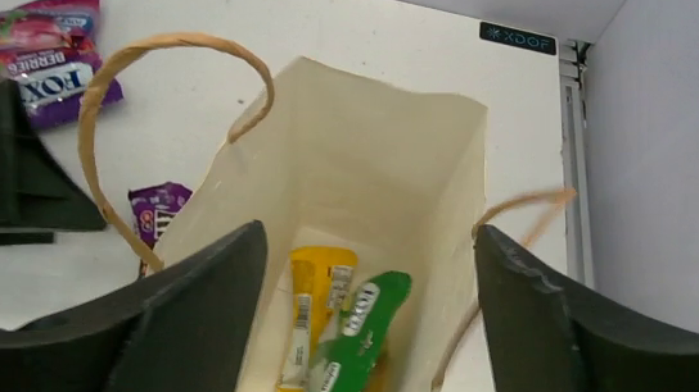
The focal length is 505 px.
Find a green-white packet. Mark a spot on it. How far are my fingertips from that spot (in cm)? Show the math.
Where the fingertips would meet: at (369, 236), depth ≈ 14.9 cm
Green-white packet: at (351, 366), depth ≈ 37.9 cm
Forward = object depth - fingertip depth = 37.9 - 14.9 = 23.0 cm
Right of the fingertips ≈ -2.4 cm
Down from the fingertips ≈ 12.4 cm
Distance = √(forward² + right² + down²) = √(23.0² + (-2.4)² + 12.4²) = 26.2 cm
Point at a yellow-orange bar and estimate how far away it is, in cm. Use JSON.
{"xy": [308, 314], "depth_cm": 44.4}
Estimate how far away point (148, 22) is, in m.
0.61
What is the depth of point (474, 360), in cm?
48.3
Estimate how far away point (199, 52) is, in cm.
60.1
